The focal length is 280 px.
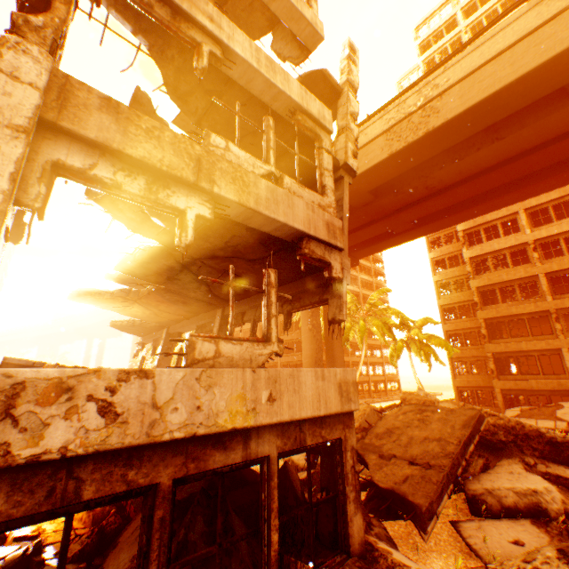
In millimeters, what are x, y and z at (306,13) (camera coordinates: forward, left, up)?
(7320, -560, 6966)

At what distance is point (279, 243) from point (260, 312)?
303cm

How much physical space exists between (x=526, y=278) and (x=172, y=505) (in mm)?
30665

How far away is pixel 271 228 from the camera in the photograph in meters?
4.91

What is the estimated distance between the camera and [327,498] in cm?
422

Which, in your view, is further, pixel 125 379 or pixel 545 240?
pixel 545 240

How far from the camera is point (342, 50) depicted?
32.4ft

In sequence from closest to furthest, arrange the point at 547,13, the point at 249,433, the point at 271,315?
the point at 249,433 < the point at 271,315 < the point at 547,13

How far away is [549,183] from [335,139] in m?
19.2

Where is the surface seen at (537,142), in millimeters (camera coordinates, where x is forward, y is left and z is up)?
(15477, -13760, 7714)

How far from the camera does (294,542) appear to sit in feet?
15.1

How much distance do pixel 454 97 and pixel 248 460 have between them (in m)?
17.5

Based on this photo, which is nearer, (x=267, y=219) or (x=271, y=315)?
(x=271, y=315)

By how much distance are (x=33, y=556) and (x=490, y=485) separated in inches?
347

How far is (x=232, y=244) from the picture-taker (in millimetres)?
6035

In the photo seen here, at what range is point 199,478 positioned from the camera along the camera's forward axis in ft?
10.2

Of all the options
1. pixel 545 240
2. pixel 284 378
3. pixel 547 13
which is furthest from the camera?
pixel 545 240

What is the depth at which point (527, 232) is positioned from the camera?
80.9ft

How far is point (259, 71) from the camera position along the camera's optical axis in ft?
17.5

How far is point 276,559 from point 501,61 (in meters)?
18.5

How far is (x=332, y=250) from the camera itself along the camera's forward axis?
570cm

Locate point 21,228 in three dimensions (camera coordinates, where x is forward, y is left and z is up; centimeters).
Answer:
(528, 487, 105)

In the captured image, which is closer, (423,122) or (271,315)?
(271,315)
